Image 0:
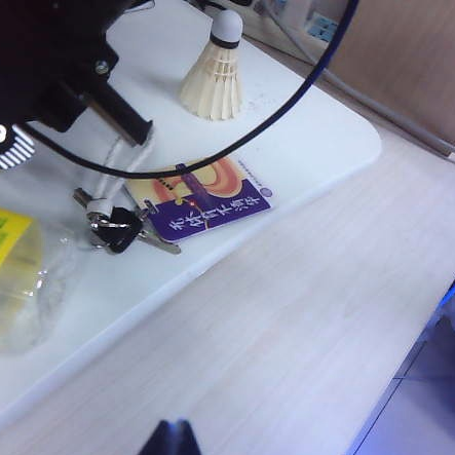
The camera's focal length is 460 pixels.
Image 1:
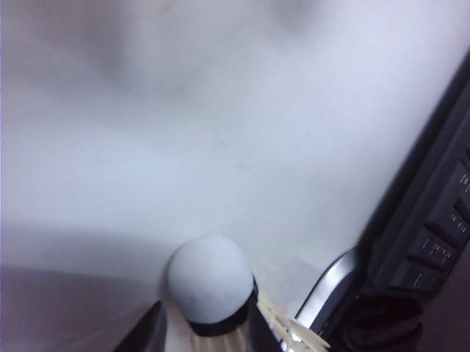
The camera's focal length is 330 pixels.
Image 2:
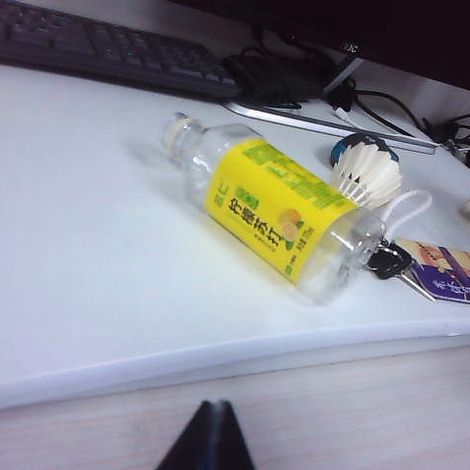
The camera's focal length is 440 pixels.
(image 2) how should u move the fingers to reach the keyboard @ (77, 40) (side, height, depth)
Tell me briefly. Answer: Head 166 mm left, 37 mm up and 385 mm forward.
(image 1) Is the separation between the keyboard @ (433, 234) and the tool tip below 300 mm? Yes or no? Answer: Yes.
